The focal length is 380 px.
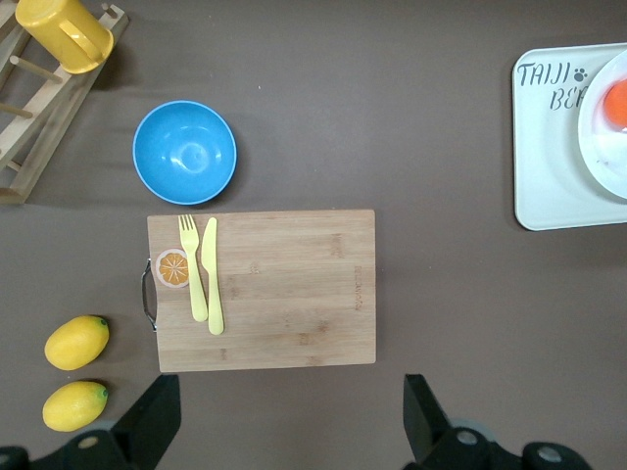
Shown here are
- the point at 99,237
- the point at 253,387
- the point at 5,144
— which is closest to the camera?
the point at 5,144

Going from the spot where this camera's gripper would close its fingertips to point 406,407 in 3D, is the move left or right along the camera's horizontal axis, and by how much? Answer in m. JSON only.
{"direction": "right", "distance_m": 0.045}

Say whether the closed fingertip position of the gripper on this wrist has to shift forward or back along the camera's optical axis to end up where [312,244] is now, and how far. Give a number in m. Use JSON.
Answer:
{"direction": "forward", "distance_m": 0.391}

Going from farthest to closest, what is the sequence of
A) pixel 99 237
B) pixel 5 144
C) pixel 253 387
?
pixel 253 387 → pixel 99 237 → pixel 5 144

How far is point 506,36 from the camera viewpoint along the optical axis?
54.8 cm

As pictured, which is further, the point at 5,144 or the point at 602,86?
the point at 602,86

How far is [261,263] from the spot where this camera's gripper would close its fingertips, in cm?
39.9

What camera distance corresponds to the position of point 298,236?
0.554 meters

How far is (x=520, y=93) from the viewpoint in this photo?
0.555 metres

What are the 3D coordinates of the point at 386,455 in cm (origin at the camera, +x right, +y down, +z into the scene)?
(11.3, 35.2, 61.2)

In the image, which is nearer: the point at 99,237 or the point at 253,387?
the point at 99,237

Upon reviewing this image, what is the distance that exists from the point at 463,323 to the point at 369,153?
0.994ft

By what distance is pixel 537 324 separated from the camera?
600 mm

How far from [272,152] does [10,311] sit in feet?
1.494

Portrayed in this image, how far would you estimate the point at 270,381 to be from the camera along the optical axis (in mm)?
589

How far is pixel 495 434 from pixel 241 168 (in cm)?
58.8

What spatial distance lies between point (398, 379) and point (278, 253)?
277 mm

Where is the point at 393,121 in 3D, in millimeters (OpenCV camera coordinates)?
(112, -172, 555)

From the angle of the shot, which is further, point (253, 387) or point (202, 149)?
point (253, 387)

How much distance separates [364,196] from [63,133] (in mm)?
437

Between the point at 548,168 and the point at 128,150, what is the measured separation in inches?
24.42

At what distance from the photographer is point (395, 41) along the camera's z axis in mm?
542

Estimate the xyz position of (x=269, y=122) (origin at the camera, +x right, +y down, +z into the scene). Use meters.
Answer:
(-0.067, -0.168, 0.547)

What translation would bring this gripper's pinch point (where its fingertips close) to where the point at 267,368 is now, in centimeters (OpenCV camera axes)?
(-6.4, 13.4, 41.0)

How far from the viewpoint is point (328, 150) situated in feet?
1.821

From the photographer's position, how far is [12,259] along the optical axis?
21.64 inches

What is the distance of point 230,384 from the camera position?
0.586 m
